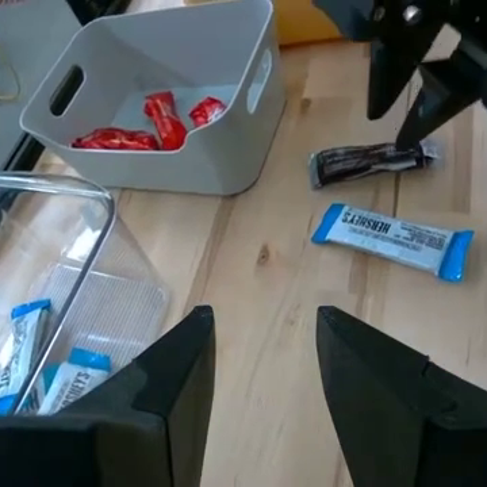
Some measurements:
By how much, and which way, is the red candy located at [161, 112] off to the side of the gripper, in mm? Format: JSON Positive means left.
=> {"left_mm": 68}
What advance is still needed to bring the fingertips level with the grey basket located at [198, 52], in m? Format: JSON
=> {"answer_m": 0.331}
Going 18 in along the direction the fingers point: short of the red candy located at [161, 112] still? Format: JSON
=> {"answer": false}
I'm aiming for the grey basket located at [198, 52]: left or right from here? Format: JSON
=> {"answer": "left"}
